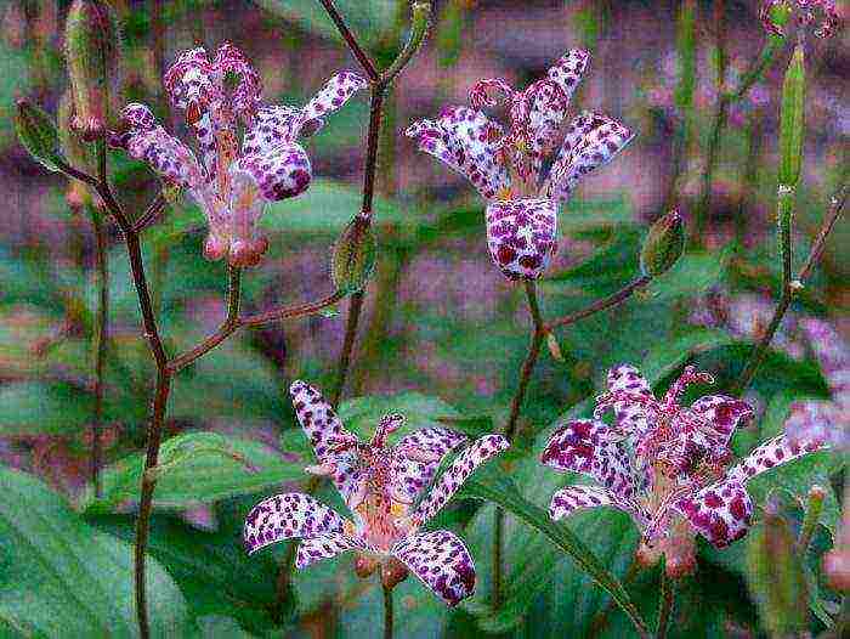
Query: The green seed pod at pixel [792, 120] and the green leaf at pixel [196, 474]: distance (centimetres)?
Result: 12.0 centimetres
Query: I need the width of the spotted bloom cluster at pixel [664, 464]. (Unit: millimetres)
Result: 45 millimetres
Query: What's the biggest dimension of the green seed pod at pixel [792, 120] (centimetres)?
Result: 2.4 centimetres
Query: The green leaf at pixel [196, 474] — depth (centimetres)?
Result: 34.1 centimetres
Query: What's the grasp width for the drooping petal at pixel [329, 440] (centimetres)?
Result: 0.6 centimetres
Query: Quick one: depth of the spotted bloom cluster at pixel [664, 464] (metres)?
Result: 0.324 metres
